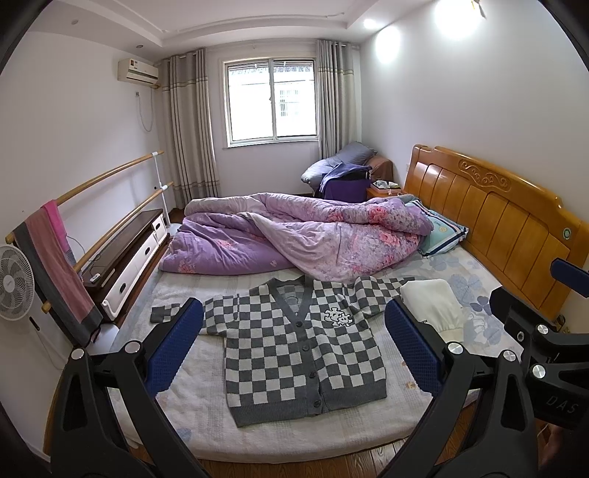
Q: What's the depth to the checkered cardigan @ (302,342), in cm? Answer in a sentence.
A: The camera sees the checkered cardigan @ (302,342) at a depth of 75.2 cm.
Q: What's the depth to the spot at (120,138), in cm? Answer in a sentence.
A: The camera sees the spot at (120,138) at a depth of 176.4 cm.
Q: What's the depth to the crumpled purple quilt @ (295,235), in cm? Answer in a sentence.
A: The camera sees the crumpled purple quilt @ (295,235) at a depth of 119.9 cm.
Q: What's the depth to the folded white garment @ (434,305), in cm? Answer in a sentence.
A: The camera sees the folded white garment @ (434,305) at a depth of 71.5 cm.
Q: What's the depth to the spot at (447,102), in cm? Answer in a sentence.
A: The camera sees the spot at (447,102) at a depth of 122.9 cm.
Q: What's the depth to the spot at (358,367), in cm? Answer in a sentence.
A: The camera sees the spot at (358,367) at a depth of 64.4 cm.
